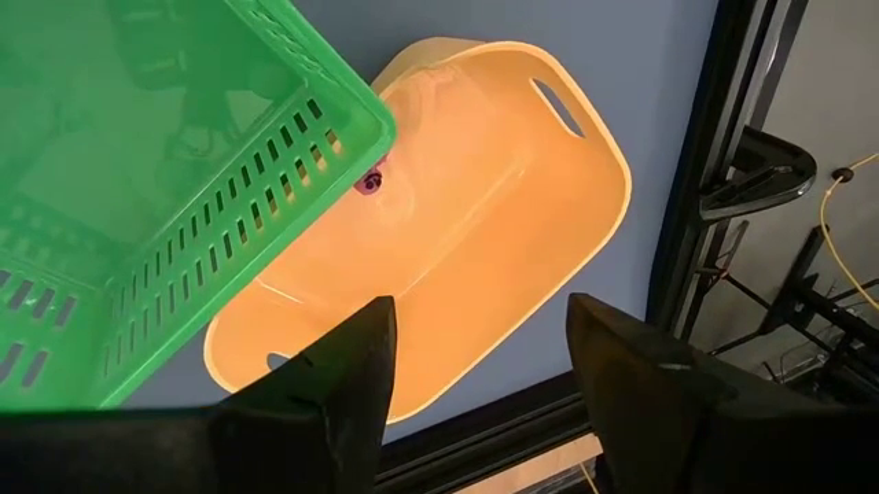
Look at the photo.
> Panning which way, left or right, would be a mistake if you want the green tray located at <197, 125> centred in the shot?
Right.
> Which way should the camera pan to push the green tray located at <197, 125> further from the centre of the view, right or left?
Right.
